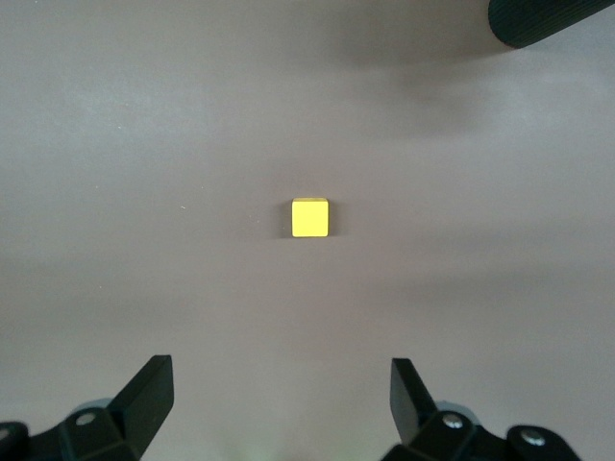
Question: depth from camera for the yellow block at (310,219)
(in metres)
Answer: 0.517

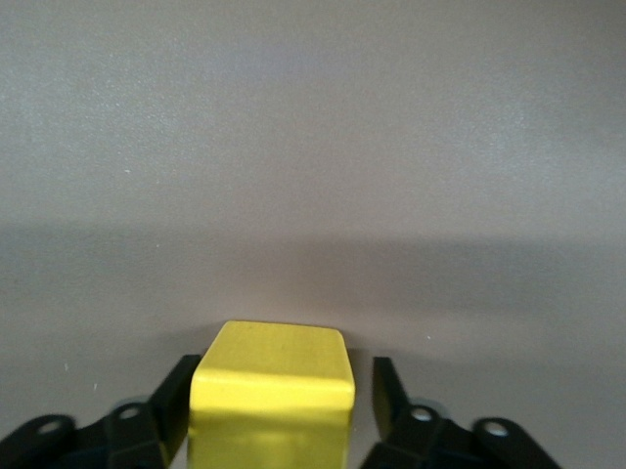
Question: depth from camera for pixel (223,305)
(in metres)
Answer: 0.156

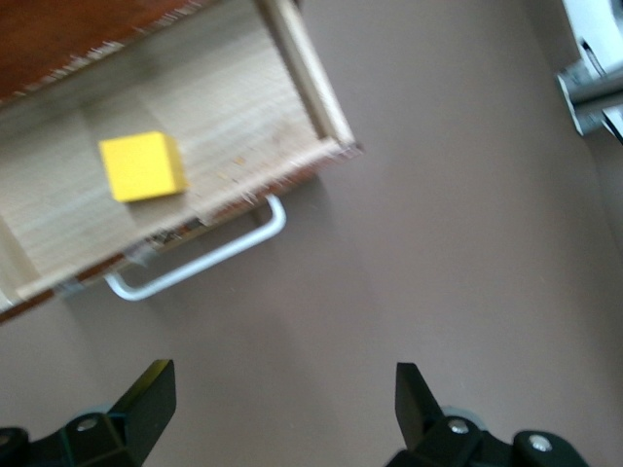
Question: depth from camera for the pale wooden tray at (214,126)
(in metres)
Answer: 0.348

